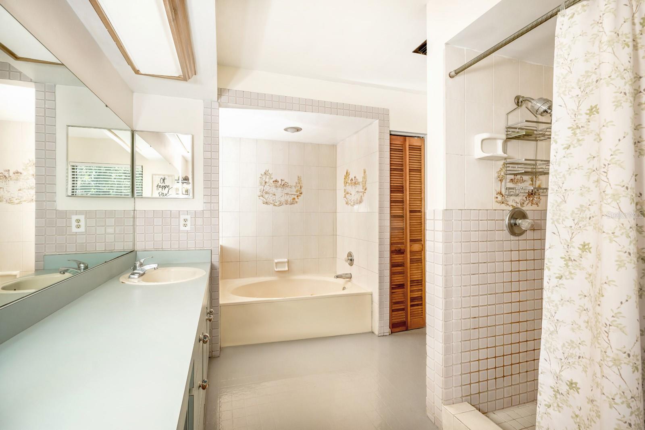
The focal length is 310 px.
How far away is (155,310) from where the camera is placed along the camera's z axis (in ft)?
4.00

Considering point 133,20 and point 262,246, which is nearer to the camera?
point 133,20

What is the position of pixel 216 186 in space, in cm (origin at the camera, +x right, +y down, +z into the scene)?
(-87, -23, 258)

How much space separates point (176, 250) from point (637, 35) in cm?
277

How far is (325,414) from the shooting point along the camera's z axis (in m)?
1.85

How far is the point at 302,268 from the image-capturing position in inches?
153

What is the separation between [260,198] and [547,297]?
10.1ft

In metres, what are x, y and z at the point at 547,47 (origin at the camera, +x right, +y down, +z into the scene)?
(1.29, -0.96, 1.80)

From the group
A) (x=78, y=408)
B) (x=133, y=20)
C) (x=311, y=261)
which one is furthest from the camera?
(x=311, y=261)

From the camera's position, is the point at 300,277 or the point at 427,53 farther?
the point at 300,277

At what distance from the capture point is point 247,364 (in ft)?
8.05

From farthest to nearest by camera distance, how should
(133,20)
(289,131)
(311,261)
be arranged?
(311,261) > (289,131) > (133,20)

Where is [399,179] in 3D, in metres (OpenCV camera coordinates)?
(0.80, -0.37, 3.22)

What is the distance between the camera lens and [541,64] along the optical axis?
199 centimetres

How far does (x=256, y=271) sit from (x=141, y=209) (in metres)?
1.62

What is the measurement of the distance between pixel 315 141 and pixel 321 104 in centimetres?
102

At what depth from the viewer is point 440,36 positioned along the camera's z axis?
176 centimetres

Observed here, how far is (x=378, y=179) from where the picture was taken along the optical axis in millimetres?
3043

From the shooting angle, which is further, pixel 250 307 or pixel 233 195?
pixel 233 195

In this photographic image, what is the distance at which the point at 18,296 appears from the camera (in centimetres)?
99

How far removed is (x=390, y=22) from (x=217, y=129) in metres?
1.53

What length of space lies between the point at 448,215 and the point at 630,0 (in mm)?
1043

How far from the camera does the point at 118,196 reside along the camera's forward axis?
209 cm
